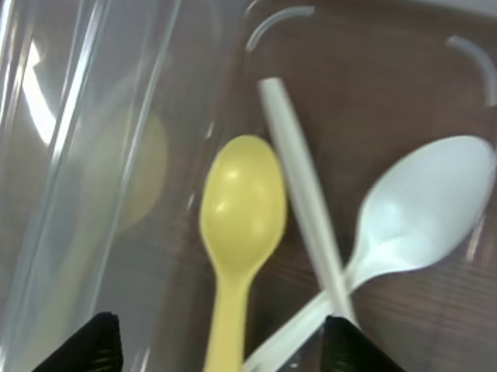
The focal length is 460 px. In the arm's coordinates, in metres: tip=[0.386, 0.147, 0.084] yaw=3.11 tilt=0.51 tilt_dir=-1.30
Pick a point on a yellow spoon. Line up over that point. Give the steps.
Yellow spoon: pixel (244, 200)
Going straight down, the gripper lands at: (254, 273)
Offset right in the picture ≈ -0.005 m
Offset up in the picture ≈ 0.027 m
Picture right, in the arm's axes = (cos(yaw), sin(yaw)) = (cos(3.11), sin(3.11)) = (-1.000, 0.032)
Picture up, in the arm's axes = (-sin(yaw), cos(yaw)) = (-0.032, -1.000)
Move = offset right * picture right + offset up * picture up = -0.005 * (-1.000, 0.032) + 0.027 * (-0.032, -1.000) = (0.004, -0.027) m
Target = tip + move = (0.386, 0.147) + (0.004, -0.027) = (0.390, 0.120) m
Length of the move = sqrt(0.004^2 + (-0.027)^2) = 0.027 m
Lined up already (within 0.02 m)? 0.027 >= 0.02, so no
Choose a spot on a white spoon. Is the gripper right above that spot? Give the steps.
White spoon: pixel (426, 200)
Going straight down, the gripper lands at: (254, 273)
Offset right in the picture ≈ 0.062 m
Offset up in the picture ≈ 0.028 m
Picture right, in the arm's axes = (cos(yaw), sin(yaw)) = (cos(3.11), sin(3.11)) = (-1.000, 0.032)
Picture up, in the arm's axes = (-sin(yaw), cos(yaw)) = (-0.032, -1.000)
Move = offset right * picture right + offset up * picture up = 0.062 * (-1.000, 0.032) + 0.028 * (-0.032, -1.000) = (-0.063, -0.026) m
Target = tip + move = (0.386, 0.147) + (-0.063, -0.026) = (0.323, 0.121) m
Length of the move = sqrt((-0.063)^2 + (-0.026)^2) = 0.068 m
Lined up (within 0.02 m)? 0.068 >= 0.02, so no
